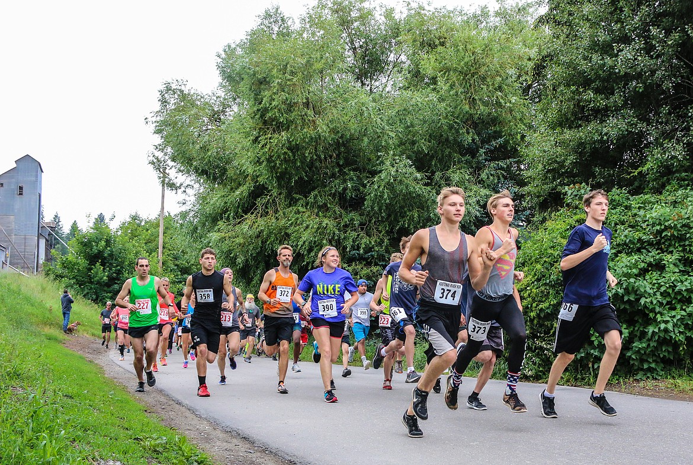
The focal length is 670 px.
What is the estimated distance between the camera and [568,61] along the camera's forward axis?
54.6 feet

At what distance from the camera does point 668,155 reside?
1417 cm

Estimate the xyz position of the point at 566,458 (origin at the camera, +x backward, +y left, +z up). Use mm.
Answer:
(-5258, -1728, -1777)

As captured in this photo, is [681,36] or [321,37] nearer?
[681,36]

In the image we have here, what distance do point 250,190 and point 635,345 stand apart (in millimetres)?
18076

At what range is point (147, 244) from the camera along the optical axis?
7769cm

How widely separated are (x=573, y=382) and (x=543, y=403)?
4.21 metres

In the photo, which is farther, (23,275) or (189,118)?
(23,275)

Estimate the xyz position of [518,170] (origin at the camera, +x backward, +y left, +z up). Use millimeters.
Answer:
(-24797, -6373, 2281)

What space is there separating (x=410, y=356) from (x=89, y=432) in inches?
221

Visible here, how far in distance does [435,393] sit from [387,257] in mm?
13799

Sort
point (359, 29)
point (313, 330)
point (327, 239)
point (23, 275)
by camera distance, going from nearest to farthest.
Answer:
point (313, 330)
point (327, 239)
point (359, 29)
point (23, 275)

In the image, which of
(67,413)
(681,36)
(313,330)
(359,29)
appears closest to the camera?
(67,413)

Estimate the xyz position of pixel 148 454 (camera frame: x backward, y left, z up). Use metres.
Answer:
(-5.58, 1.65, -1.85)

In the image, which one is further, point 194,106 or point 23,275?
point 23,275

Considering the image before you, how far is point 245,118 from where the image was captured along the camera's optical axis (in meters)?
24.6

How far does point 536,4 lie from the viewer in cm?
2877

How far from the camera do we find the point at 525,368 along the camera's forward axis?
39.8ft

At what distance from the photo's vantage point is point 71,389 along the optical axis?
27.2 feet

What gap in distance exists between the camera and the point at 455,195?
21.2 feet

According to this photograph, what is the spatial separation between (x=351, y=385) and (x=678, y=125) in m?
9.46

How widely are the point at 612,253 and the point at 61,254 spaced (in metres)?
43.4

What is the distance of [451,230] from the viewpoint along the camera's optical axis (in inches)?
256
